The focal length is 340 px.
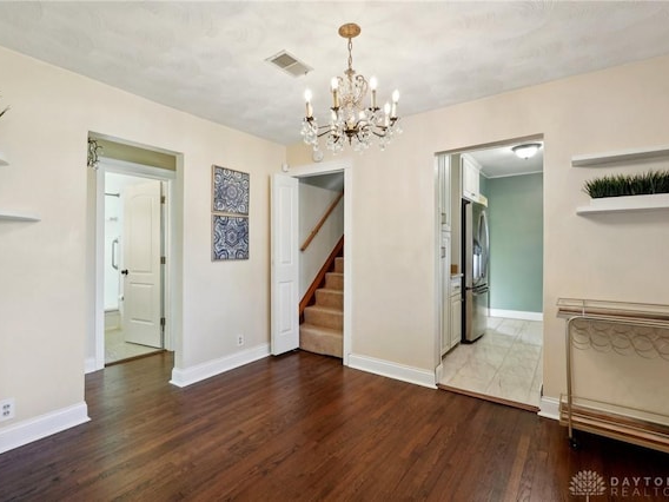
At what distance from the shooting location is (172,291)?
395 cm

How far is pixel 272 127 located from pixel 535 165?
14.6ft

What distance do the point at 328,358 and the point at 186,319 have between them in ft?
5.36

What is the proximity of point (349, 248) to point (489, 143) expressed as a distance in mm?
1647

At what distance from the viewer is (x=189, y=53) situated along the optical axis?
7.19 ft

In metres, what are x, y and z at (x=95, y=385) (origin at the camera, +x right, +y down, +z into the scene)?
(-2.22, 1.25, 3.08)

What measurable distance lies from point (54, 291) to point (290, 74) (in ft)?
7.48

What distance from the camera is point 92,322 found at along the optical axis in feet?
11.4

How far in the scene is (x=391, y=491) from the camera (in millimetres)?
1802

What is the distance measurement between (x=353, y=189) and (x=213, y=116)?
157 cm

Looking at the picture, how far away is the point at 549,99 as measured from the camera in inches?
104

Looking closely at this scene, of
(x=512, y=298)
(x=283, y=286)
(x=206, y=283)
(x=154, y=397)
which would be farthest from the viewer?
(x=512, y=298)

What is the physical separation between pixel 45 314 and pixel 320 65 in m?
2.56

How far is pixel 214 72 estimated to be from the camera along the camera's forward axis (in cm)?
244

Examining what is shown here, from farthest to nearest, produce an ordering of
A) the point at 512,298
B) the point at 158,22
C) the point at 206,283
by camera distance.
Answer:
the point at 512,298
the point at 206,283
the point at 158,22

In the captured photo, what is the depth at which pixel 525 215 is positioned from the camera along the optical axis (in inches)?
243

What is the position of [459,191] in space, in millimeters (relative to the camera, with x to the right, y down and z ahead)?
(1592, -758, 4387)

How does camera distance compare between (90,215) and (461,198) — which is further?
(461,198)

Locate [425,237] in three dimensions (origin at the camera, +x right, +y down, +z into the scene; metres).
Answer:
(0.85, -0.13, 3.22)

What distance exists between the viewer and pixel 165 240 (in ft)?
13.7

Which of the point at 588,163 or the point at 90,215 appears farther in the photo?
the point at 90,215

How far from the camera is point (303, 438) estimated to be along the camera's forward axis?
7.48ft

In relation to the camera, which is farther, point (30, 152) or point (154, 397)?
point (154, 397)
